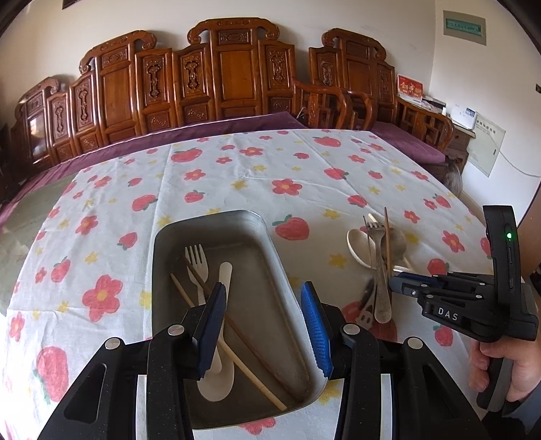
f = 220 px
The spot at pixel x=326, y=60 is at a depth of 109.2 cm.
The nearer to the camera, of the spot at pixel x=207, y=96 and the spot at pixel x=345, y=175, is the spot at pixel x=345, y=175.
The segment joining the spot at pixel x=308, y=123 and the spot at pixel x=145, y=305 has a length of 109.1 cm.
